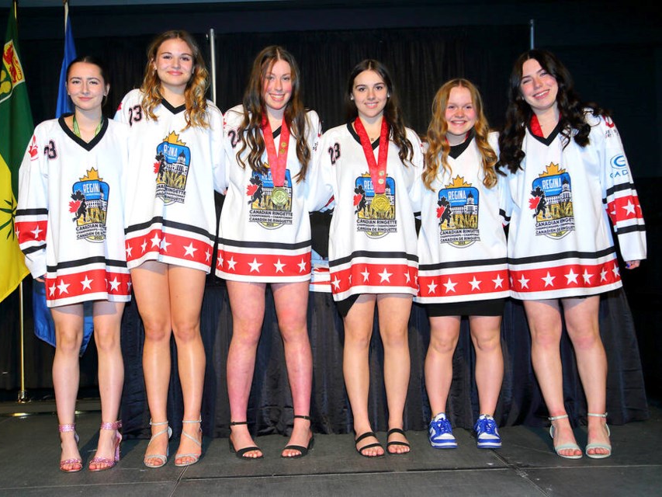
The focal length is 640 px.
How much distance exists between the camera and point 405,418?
3287 mm

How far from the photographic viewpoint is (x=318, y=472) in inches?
101

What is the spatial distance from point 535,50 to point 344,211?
113 centimetres

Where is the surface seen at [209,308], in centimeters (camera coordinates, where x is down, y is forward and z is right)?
(31, 325, -62)

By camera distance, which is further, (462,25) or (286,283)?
(462,25)

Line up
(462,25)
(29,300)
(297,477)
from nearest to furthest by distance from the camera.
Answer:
(297,477) < (29,300) < (462,25)

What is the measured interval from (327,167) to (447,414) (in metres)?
1.41

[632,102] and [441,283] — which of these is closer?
[441,283]

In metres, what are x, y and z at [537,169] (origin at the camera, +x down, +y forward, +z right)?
(-0.34, 2.82, 0.90)

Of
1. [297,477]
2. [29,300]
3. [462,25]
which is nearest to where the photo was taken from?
[297,477]

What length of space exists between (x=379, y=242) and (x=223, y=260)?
26.7 inches

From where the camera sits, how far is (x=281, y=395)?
3.24 m

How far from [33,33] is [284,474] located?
15.2 ft

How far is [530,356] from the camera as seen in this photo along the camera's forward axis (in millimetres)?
3367

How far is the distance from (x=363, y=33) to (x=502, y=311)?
3.19m

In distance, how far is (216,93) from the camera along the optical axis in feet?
17.2

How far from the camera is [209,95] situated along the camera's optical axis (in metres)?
5.32

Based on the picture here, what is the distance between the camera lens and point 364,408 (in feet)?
9.49

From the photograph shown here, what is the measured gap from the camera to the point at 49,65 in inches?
189

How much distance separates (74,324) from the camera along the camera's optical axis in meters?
2.72

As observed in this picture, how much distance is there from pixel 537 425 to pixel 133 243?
2.20 metres

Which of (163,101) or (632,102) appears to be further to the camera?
(632,102)

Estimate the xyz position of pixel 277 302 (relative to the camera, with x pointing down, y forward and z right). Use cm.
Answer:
(24, 286, -24)
